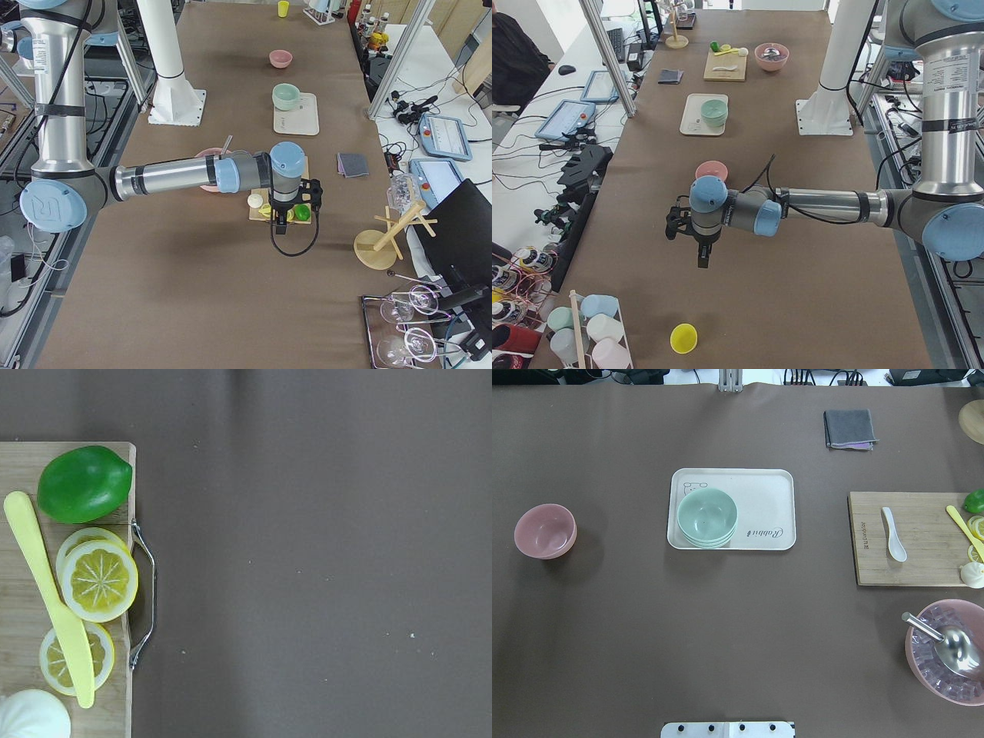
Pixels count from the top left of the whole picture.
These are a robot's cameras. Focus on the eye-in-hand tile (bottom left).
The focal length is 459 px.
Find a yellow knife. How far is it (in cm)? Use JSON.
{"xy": [47, 589], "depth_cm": 34.9}
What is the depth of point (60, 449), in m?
0.363
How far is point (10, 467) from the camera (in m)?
0.364
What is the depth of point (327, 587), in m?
0.358
